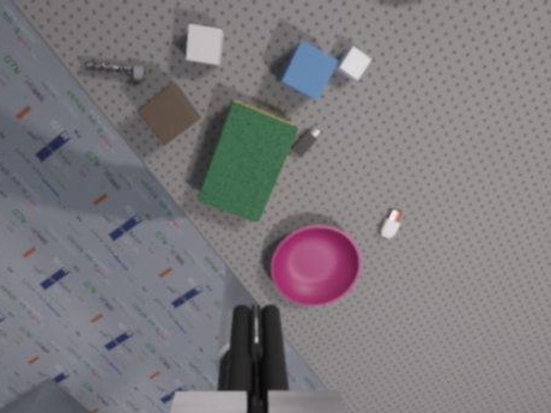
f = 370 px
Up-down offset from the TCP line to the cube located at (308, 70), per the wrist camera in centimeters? Up: 9.8 cm
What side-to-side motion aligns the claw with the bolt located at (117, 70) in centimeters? Left: 13.4 cm
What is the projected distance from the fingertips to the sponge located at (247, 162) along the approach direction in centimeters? 26.6 cm
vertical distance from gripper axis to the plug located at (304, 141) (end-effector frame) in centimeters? Up: 2.9 cm
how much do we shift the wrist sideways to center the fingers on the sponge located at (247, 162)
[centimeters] Left: 0.7 cm
